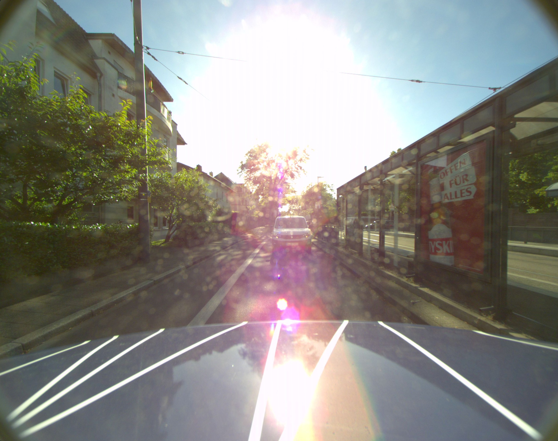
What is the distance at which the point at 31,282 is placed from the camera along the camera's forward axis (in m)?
3.69

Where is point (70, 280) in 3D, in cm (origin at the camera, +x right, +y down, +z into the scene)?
(-471, 131, 439)

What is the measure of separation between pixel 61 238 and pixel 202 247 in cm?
700

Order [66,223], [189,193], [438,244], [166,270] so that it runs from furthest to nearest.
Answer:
[189,193] > [66,223] > [166,270] > [438,244]

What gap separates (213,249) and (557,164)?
38.7 m

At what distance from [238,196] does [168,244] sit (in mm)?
36237

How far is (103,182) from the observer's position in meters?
5.88

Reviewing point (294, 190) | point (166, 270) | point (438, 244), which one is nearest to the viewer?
point (438, 244)

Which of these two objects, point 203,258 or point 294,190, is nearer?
point 203,258

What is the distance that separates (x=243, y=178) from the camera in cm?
3994

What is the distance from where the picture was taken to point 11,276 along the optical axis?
11.2 ft

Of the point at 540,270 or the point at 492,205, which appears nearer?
the point at 492,205

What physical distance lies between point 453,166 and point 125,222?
1420cm

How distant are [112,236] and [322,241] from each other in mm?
9972

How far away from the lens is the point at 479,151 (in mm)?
2494

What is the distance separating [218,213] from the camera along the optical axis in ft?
70.9

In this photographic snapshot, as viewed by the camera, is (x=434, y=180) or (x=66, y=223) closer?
(x=434, y=180)

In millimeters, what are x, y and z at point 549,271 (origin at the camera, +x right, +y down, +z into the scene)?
(8869, 1616, 6440)

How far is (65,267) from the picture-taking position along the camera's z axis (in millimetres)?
4239

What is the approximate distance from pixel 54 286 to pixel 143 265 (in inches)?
87.8

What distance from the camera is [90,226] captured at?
30.3 feet

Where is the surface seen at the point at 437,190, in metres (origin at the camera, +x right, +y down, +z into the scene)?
(2.59, -0.53, 3.22)

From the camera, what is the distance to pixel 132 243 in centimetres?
619
